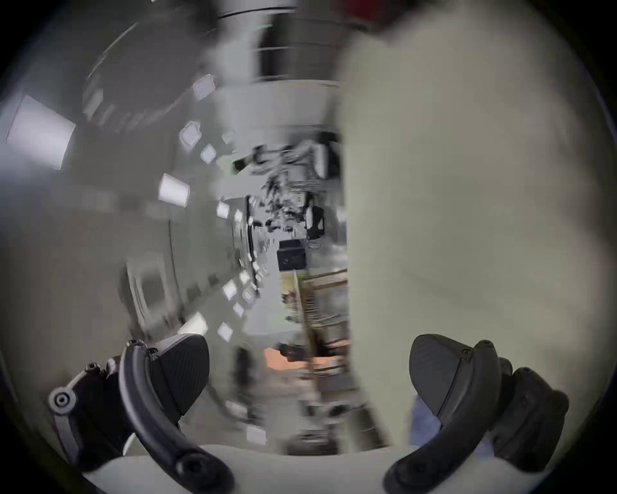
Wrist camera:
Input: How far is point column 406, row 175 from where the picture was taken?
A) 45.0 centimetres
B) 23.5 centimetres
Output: A)
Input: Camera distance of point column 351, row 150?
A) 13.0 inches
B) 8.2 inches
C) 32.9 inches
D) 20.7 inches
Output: C)
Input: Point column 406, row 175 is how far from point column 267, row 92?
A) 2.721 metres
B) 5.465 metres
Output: A)
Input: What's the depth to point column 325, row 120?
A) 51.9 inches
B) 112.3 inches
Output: B)
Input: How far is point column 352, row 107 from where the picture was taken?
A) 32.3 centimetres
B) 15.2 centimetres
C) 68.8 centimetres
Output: C)
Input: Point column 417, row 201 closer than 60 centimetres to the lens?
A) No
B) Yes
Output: B)
